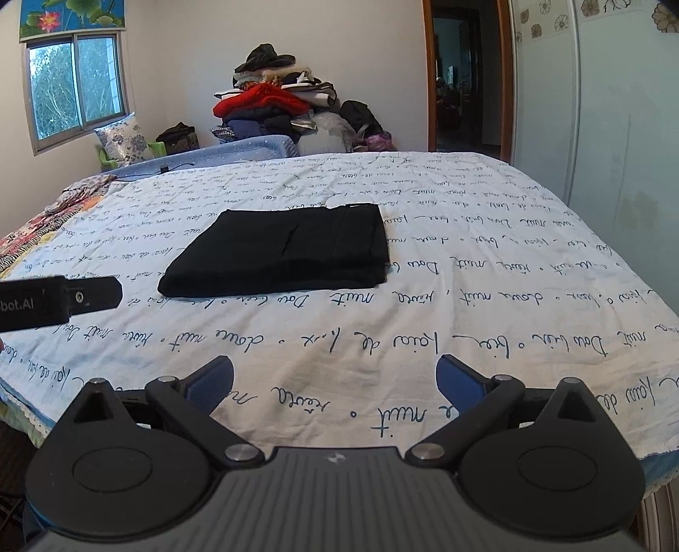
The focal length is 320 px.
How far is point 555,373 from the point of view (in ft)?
0.662

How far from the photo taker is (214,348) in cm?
27.7

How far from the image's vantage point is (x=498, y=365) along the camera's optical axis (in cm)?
23.0

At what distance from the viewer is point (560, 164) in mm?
850

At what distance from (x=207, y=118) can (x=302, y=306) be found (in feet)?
10.267

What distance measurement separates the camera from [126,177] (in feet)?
4.493

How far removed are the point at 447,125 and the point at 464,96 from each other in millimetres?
527

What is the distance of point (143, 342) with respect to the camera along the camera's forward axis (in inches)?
11.36

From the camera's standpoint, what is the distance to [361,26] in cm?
200.7

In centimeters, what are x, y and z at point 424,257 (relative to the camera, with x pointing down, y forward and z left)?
(-3.7, 38.6, -11.0)

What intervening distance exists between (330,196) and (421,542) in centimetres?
61.1

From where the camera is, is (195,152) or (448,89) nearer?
(195,152)

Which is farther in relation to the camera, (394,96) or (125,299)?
(394,96)

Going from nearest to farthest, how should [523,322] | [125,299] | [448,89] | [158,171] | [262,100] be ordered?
[523,322]
[125,299]
[158,171]
[262,100]
[448,89]

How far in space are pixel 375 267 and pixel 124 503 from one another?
34.4 cm

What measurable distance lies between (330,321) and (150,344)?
19.0 centimetres

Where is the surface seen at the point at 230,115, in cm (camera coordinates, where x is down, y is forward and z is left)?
(-127.2, 202.3, 79.2)

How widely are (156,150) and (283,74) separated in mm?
1235

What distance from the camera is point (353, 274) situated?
0.358 meters

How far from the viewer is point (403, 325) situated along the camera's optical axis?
284 mm

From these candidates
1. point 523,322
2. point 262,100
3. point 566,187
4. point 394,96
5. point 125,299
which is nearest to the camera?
point 523,322

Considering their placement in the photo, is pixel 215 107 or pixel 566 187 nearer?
pixel 566 187

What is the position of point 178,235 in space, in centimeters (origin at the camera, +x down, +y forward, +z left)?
(-9.4, 52.3, 28.9)
